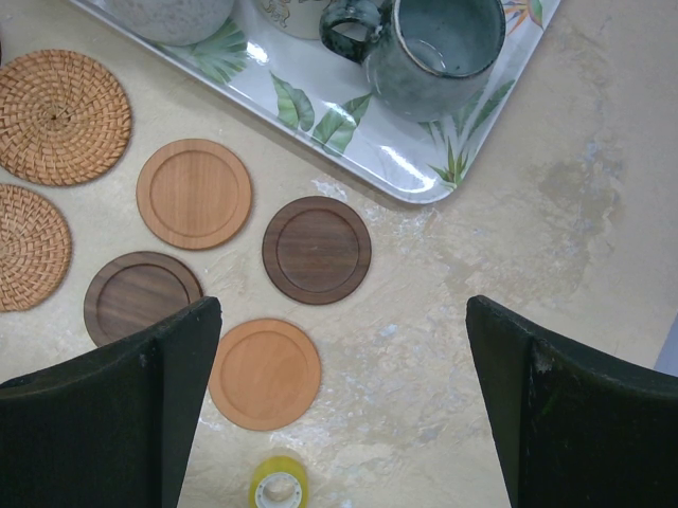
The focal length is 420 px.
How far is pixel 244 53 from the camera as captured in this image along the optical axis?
0.341 meters

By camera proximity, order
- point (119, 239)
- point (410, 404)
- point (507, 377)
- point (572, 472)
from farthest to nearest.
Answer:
point (410, 404) → point (119, 239) → point (507, 377) → point (572, 472)

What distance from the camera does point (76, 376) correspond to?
0.079 meters

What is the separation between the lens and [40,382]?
2.98 inches

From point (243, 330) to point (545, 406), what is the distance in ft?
0.908

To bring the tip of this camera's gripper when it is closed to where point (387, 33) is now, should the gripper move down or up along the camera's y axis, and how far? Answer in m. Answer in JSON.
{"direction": "up", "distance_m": 0.167}

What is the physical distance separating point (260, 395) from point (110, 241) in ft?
0.560

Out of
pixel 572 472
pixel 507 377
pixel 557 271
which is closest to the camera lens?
pixel 572 472

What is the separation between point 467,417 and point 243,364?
19.9cm

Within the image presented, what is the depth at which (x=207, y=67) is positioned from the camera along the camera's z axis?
33.7cm

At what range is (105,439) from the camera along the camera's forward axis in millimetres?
79

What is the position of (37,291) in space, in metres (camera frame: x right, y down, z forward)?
(-0.236, 0.025, 0.315)

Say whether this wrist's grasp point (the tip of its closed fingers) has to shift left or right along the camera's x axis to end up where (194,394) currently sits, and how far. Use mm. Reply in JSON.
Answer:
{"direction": "left", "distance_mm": 45}

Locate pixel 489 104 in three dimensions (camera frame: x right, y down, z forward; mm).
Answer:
(128, -138, 367)

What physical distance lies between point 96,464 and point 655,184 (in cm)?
48.5

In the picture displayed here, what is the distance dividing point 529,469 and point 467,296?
0.274 m

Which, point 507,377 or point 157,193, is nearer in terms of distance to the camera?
point 507,377

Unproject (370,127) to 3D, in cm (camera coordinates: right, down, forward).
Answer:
(2.1, -11.3, 35.5)

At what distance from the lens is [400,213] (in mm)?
361

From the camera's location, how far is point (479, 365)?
13.7cm

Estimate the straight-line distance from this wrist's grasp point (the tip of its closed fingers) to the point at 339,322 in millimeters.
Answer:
204

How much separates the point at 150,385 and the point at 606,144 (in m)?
0.439

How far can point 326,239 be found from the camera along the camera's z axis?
34.7cm

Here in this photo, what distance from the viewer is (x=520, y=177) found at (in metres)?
0.378

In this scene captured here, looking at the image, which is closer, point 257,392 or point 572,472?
point 572,472

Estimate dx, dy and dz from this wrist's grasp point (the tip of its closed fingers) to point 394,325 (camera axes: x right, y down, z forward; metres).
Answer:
(0.043, 0.041, 0.207)
